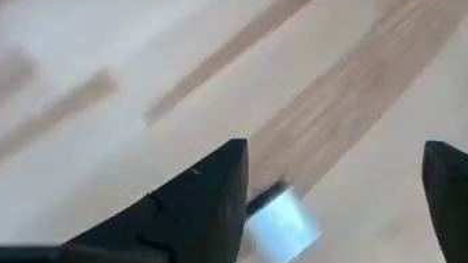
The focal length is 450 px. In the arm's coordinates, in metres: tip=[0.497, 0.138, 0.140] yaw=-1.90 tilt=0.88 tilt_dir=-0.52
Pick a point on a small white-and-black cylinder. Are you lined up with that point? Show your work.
Small white-and-black cylinder: at (282, 226)
Where the gripper would land if lowered straight down: (259, 239)
Offset right in the image ≈ 0.010 m
Offset up in the image ≈ 0.007 m
Image right, in the arm's axes = (cos(yaw), sin(yaw)) = (cos(-1.90), sin(-1.90)) = (-0.323, -0.946)
Image up, in the arm's axes = (-sin(yaw), cos(yaw)) = (0.946, -0.323)
Move = offset right × image right + offset up × image up = 0.010 × (-0.323, -0.946) + 0.007 × (0.946, -0.323) = (0.003, -0.012) m
Target = tip + move = (0.497, 0.138) + (0.003, -0.012) = (0.500, 0.126) m
Length of the move = √(0.003² + (-0.012)²) = 0.012 m
Lined up (within 0.02 m)? 0.012 < 0.02, so yes
